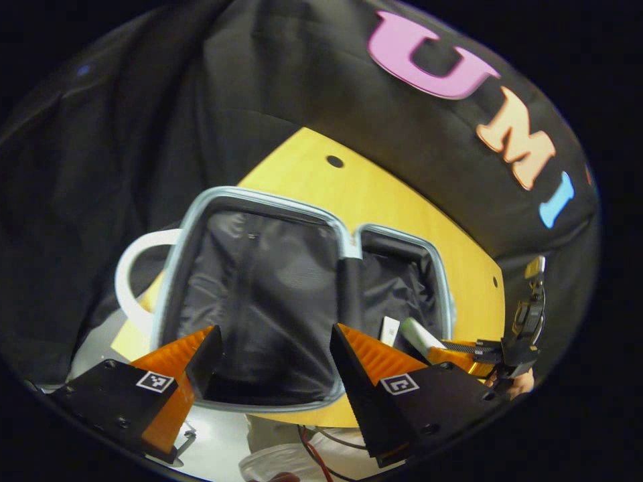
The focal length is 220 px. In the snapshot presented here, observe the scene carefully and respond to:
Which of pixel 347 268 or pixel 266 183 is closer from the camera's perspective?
pixel 347 268

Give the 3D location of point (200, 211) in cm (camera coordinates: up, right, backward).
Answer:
(4.6, -16.0, -25.2)

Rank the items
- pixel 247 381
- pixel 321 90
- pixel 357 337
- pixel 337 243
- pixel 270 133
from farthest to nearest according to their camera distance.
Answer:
pixel 270 133, pixel 321 90, pixel 337 243, pixel 247 381, pixel 357 337

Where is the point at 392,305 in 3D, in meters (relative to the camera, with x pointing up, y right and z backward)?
(-0.140, 0.142, -0.387)

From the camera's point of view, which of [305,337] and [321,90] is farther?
[321,90]

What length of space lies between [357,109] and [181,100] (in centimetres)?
53.1

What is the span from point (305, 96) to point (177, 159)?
1.667 ft

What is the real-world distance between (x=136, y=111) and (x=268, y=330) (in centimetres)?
62.7

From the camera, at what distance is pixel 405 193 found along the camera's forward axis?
26.16 inches

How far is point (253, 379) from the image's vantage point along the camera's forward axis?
0.652 ft

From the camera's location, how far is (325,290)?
29.8 cm

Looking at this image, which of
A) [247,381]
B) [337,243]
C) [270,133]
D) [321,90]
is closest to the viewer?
[247,381]

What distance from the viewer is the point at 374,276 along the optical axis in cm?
39.7

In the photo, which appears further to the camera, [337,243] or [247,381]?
[337,243]

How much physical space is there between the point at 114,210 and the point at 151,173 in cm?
19.1

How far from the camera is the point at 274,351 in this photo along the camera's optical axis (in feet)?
0.752

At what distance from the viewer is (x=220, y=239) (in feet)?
0.900

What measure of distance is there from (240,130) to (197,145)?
0.185 meters

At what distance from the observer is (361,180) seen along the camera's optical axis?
588 mm

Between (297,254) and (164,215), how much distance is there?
0.743 meters

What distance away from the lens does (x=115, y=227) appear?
0.461 m

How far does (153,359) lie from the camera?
0.215 ft

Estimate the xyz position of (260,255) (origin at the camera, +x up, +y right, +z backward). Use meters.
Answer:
(-0.023, -0.085, -0.288)
